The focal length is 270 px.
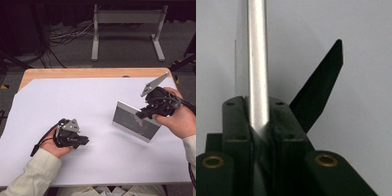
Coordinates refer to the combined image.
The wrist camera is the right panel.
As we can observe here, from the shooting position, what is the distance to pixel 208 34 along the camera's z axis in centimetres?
27.6

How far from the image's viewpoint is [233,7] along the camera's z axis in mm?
290

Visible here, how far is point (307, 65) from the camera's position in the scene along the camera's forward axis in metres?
0.293

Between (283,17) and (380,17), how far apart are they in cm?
10.9

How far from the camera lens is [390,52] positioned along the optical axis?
1.042ft

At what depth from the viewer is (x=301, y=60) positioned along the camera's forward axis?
0.292m

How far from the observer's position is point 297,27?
301 mm

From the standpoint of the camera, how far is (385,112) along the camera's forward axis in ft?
0.987

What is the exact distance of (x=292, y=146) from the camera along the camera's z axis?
7.8 centimetres

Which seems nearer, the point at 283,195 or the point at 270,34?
the point at 283,195

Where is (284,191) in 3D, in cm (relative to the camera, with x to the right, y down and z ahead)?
(-0.3, 2.8, 7.9)

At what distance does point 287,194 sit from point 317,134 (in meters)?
0.201

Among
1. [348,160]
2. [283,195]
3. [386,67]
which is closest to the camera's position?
[283,195]

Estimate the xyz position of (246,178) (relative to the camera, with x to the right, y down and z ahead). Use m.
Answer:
(-0.014, 0.024, 0.077)

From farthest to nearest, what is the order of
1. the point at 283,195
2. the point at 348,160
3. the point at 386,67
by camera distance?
the point at 386,67
the point at 348,160
the point at 283,195

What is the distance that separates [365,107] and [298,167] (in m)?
0.230

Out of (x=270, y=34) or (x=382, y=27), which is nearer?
(x=270, y=34)

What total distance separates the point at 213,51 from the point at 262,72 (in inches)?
7.99

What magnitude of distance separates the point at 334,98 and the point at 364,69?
0.153ft

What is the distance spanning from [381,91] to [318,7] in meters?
0.114

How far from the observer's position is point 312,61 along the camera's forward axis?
0.968ft

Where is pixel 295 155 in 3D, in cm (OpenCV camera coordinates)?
(0.0, 1.7, 7.9)
